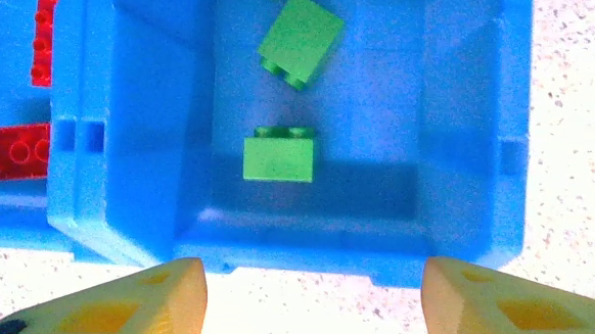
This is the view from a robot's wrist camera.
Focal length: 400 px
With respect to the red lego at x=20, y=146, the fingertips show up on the right side of the frame.
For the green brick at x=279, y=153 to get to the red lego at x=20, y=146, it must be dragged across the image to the left.
